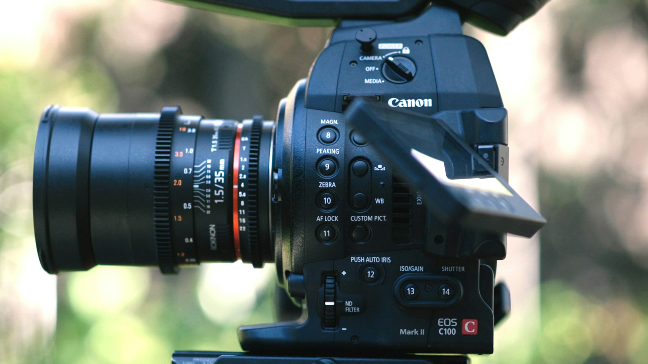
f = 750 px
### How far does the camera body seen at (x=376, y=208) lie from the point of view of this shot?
Depth: 34.3 centimetres.

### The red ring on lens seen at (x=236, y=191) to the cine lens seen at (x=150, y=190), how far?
Roughly 4.3 centimetres in a straight line.

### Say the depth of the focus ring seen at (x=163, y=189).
Close to 37.4 centimetres.

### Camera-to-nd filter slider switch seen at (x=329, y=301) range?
34.7 centimetres.

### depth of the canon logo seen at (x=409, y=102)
Maybe 35.0 centimetres.

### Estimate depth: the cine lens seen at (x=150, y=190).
37.4 centimetres, roughly.

